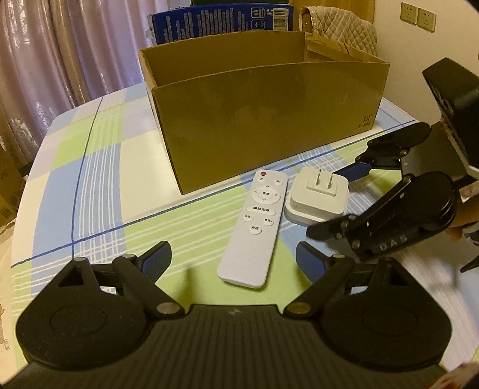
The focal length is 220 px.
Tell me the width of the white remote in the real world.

38 mm.

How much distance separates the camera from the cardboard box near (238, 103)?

196 mm.

